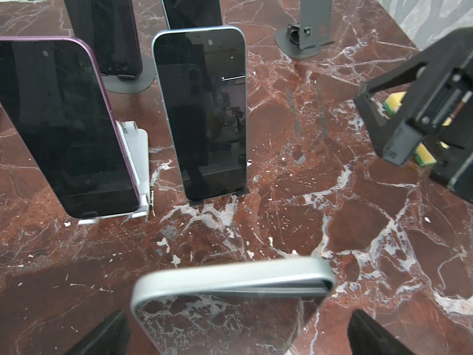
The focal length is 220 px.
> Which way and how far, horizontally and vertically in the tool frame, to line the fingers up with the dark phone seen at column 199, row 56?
left: 0.028 m, then up: 0.101 m
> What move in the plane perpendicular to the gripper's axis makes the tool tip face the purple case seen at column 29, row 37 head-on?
left: 0.135 m, then up: 0.110 m
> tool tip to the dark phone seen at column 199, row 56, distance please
0.170 m
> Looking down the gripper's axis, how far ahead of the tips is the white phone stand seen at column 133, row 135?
0.227 m
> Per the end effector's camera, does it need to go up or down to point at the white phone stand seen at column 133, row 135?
up
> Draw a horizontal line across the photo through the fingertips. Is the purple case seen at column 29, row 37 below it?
no
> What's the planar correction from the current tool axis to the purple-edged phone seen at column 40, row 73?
left: 0.136 m, then up: 0.090 m
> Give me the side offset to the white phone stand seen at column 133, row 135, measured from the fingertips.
left: 0.131 m
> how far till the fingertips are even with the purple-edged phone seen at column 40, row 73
0.115 m
